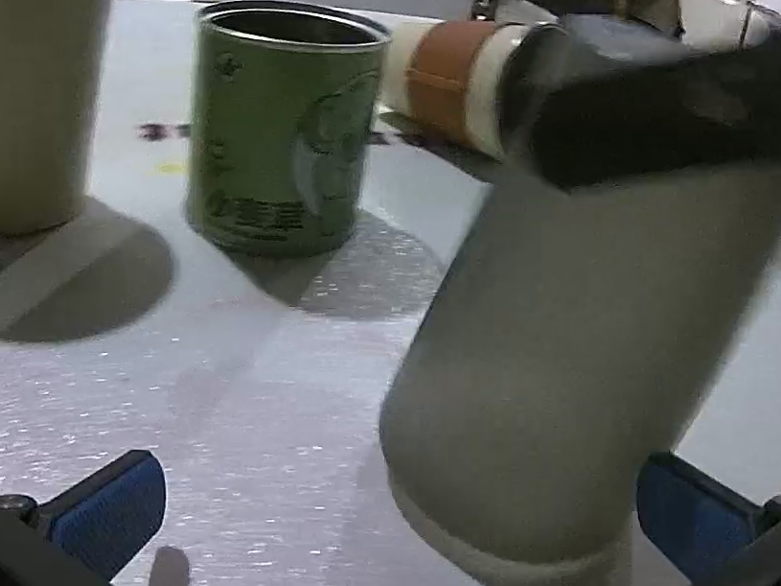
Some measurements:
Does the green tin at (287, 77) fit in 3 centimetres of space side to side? no
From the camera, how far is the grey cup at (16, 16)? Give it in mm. That's 193 millimetres.
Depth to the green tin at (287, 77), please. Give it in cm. I'd say 22.7 centimetres.
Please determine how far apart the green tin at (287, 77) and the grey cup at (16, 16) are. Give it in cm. Around 9.4 centimetres.
